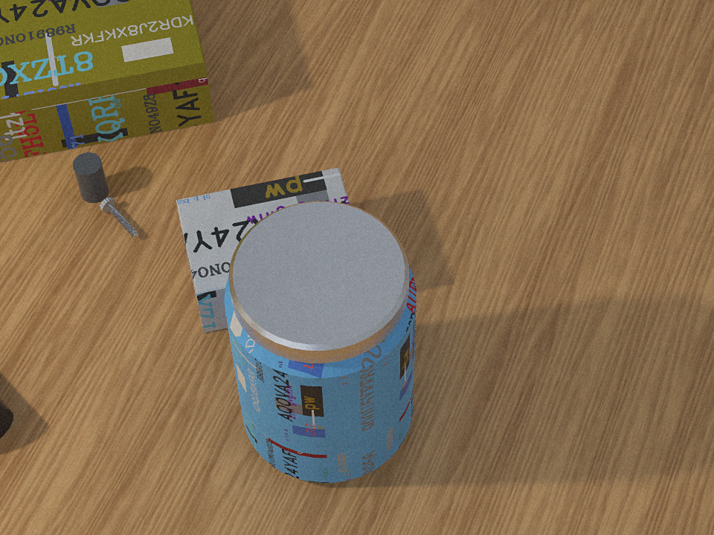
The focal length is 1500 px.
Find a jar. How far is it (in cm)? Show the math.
Location: (323, 339)
Edge pixels: (230, 342), (414, 342)
Size in the image = 414 - 230 = 184 px
Real size ≈ 8.6 cm
Depth = focal length × real size / size in the image = 1500 × 8.6 / 184 = 70.1 cm
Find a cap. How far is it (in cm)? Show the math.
Location: (91, 177)
Edge pixels: (84, 153), (96, 202)
Size in the image = √((96 - 84)² + (202 - 153)²) = 50 px
Real size ≈ 3.0 cm
Depth = focal length × real size / size in the image = 1500 × 3.0 / 50 = 90.0 cm
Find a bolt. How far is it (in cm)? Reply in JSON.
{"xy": [111, 207], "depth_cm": 86.2}
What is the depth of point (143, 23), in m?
0.88
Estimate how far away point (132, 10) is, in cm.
88.3
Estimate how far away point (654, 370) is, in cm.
80.3
